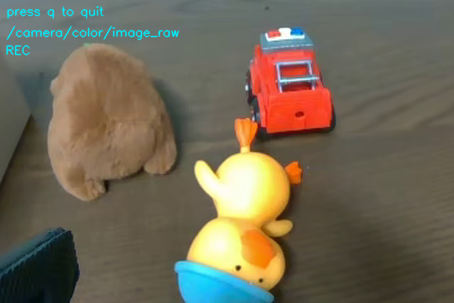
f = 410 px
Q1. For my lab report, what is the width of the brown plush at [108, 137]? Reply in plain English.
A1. A gripper closing on the brown plush at [108, 137] needs an opening of about 3.1 in.

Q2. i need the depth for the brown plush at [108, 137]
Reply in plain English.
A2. The depth of the brown plush at [108, 137] is 10.9 in.

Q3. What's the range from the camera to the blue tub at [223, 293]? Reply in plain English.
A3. From the viewpoint of this photo, the blue tub at [223, 293] is 8.0 in away.

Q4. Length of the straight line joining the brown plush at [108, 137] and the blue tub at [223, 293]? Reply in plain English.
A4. The segment joining the brown plush at [108, 137] and the blue tub at [223, 293] has a length of 5.3 in.

